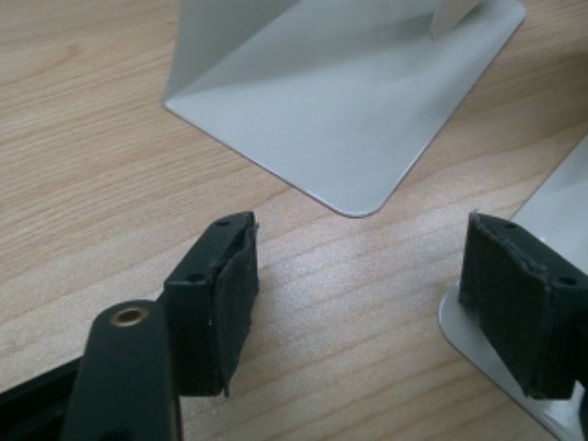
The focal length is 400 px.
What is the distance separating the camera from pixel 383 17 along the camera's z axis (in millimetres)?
169

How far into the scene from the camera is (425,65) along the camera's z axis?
6.03 inches

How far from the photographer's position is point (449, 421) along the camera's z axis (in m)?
0.09

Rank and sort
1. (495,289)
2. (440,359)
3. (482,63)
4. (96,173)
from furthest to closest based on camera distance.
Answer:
(482,63), (96,173), (440,359), (495,289)

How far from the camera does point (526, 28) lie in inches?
6.46

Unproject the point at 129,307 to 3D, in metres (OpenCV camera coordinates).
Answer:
(-0.027, 0.014, 0.068)

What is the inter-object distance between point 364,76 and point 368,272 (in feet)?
0.26

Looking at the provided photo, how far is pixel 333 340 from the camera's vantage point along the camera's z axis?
0.10 m

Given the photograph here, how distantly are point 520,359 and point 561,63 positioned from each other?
13.9cm

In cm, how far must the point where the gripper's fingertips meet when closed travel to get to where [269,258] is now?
2.5

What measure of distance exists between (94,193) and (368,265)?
0.09 m

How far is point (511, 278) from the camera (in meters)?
0.07

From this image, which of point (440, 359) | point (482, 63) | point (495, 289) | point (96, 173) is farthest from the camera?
point (482, 63)

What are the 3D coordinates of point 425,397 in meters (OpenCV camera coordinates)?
(0.032, 0.043, 0.094)

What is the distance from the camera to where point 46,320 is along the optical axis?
4.26 inches

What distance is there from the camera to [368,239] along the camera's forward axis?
11.6cm

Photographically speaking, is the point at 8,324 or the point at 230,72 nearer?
the point at 8,324

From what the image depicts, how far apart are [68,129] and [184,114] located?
0.128ft

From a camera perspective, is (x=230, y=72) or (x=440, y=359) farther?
(x=230, y=72)

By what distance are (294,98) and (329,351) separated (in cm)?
9.1

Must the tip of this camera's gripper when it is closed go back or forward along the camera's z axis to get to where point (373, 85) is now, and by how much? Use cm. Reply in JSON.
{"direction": "forward", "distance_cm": 3.6}

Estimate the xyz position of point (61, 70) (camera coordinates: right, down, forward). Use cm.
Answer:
(-8.8, -5.7, 15.7)

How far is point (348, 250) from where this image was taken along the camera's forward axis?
0.375 feet

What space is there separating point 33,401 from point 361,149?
10.7 centimetres

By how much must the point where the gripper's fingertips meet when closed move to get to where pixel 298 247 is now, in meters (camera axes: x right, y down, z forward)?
(-0.016, 0.000, 0.003)

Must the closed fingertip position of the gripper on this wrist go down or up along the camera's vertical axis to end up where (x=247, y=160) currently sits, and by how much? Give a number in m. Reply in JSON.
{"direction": "up", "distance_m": 0.027}

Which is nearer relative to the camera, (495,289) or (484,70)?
(495,289)
